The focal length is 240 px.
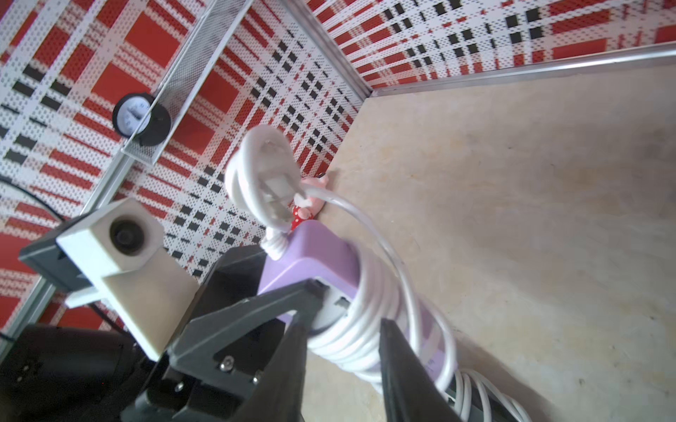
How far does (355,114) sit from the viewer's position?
832 millimetres

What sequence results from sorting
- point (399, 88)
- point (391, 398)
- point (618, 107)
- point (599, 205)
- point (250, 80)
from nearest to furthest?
point (391, 398)
point (599, 205)
point (618, 107)
point (250, 80)
point (399, 88)

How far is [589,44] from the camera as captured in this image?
38.7cm

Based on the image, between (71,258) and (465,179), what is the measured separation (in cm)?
47.7

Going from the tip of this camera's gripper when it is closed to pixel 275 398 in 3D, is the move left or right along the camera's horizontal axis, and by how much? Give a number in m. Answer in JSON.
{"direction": "left", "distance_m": 0.017}

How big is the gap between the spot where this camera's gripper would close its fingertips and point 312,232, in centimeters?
5.8

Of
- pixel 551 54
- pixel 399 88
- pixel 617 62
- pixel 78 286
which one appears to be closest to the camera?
pixel 78 286

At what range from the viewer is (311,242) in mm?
130

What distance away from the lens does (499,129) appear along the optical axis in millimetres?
421

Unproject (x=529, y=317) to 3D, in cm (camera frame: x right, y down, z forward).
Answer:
(23.4, 12.7, 29.3)

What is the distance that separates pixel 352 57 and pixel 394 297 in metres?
0.739

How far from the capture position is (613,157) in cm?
30.2

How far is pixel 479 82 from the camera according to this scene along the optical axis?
1.632ft

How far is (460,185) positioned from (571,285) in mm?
200

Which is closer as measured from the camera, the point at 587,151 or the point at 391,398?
the point at 391,398

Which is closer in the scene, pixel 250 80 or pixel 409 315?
pixel 409 315

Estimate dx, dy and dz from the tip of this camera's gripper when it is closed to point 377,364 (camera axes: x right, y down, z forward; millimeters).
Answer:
(22, 36, 45)

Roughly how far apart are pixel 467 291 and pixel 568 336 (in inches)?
4.34

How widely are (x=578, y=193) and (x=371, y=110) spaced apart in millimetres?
530

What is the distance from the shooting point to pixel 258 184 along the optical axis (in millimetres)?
108

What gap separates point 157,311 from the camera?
0.145 meters

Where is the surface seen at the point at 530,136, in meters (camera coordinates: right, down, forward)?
(0.306, -0.106, 0.381)

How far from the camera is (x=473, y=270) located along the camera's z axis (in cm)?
35.5

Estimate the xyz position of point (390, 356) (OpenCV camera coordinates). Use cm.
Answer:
(1.6, 4.5, 7.7)

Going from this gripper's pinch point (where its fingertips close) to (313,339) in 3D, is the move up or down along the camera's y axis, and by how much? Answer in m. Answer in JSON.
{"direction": "down", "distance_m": 0.021}

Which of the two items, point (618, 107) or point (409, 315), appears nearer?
point (409, 315)

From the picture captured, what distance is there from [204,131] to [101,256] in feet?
1.838
